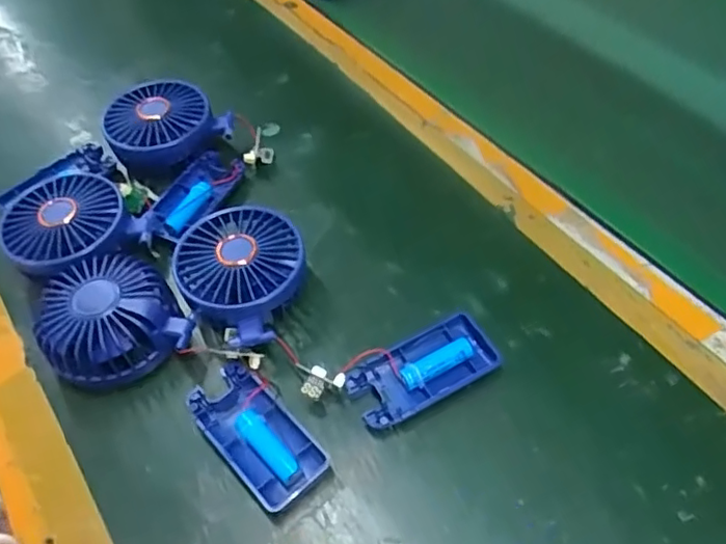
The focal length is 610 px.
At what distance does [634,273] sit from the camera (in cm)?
43.5

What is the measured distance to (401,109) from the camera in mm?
555

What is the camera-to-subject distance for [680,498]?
0.343m

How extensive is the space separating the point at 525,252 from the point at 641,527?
197 millimetres

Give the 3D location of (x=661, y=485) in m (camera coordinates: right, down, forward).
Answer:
(0.169, 0.121, 0.346)

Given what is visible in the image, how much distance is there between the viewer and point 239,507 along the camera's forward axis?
13.70 inches

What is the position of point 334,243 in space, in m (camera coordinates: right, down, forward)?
(-0.022, -0.022, 0.473)

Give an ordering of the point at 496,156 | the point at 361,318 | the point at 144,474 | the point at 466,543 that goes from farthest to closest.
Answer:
the point at 496,156 > the point at 361,318 > the point at 144,474 > the point at 466,543

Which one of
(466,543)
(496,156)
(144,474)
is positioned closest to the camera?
(466,543)

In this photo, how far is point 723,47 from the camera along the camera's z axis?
80.7cm

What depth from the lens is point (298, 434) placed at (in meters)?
0.365

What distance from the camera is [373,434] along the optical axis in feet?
1.216

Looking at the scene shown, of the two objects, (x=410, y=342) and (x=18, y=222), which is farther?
(x=18, y=222)

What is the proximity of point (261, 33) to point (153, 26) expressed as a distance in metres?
0.256

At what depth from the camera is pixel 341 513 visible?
344 mm

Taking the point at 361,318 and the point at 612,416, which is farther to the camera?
the point at 361,318

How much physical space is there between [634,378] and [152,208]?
1.207ft

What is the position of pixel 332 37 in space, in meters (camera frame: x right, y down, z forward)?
(-0.032, -0.247, 0.644)

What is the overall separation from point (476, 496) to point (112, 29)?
0.747 m

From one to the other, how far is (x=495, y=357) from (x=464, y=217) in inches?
5.40

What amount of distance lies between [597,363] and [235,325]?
23.5 cm

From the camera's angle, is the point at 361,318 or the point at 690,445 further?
the point at 361,318

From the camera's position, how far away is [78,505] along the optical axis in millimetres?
352
